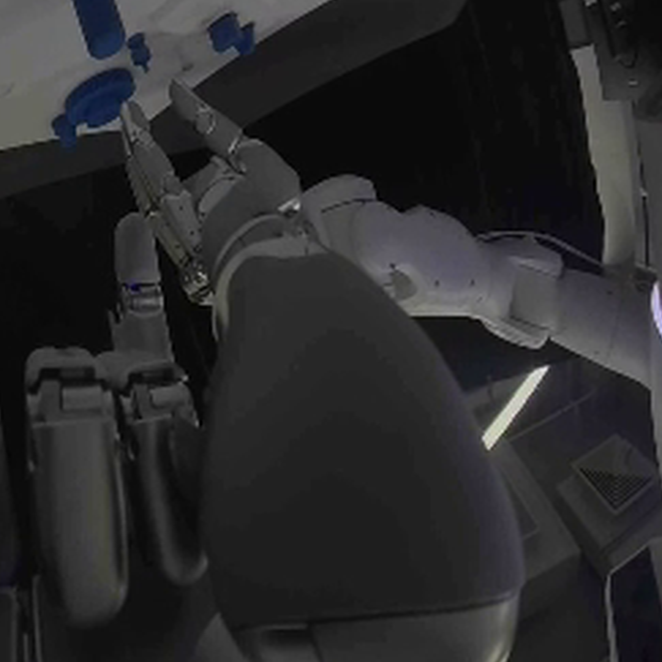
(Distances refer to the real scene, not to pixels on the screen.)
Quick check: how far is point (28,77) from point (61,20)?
5.7 centimeters
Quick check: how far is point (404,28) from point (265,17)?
37.3 centimeters
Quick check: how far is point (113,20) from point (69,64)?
11.3 centimeters
